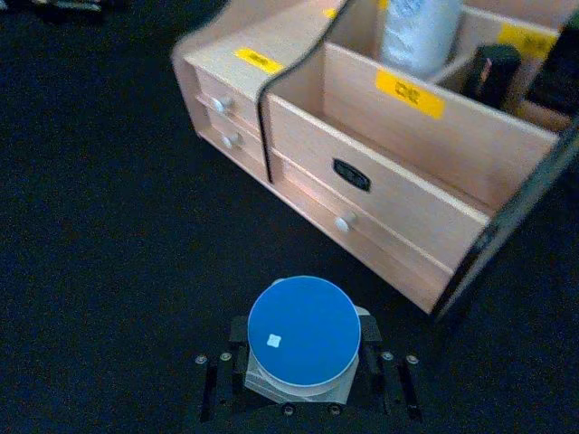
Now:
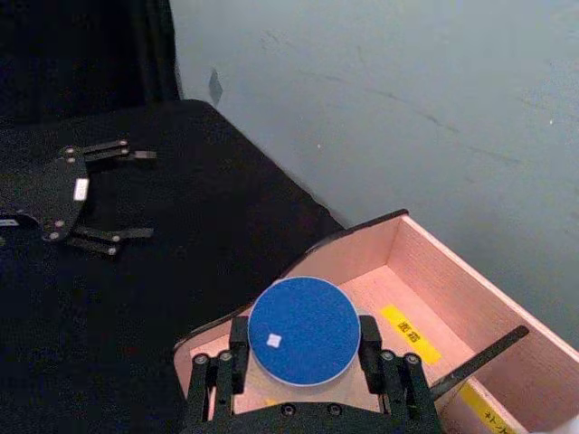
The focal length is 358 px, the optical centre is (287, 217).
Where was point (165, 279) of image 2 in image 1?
[147, 81]
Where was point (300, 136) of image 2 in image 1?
out of view
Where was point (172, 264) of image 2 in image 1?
[149, 71]
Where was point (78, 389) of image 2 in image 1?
[105, 148]
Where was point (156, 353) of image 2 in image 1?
[158, 118]
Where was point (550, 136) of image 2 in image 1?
out of view
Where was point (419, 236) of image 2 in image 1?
out of view
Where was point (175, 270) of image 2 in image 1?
[154, 74]
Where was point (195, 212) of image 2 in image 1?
[156, 39]
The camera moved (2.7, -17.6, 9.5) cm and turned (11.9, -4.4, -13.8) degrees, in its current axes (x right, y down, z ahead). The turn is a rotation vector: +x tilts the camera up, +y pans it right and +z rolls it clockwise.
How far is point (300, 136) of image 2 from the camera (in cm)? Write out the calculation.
Match in image 1: out of view, so can't triangulate
Estimated depth ~ 50.4 cm
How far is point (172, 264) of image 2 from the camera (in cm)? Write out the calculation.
Match in image 1: (149, 71)
Lens distortion: small
Corrected for the turn = (149, 71) rotated by (-11.9, 4.4, 13.8) degrees = (214, 131)
Shift in y = 131 - 264 = -133 px
Pixels from centre = 131 - 217 = -86 px
Depth = (focal length * move down - pixels from centre * move ahead) / shift = (358 * (-17.6) - (-86) * 9.5) / (-133) = (-6300.8 - (-817)) / (-133) = -5483.8 / (-133) = 41.2 cm
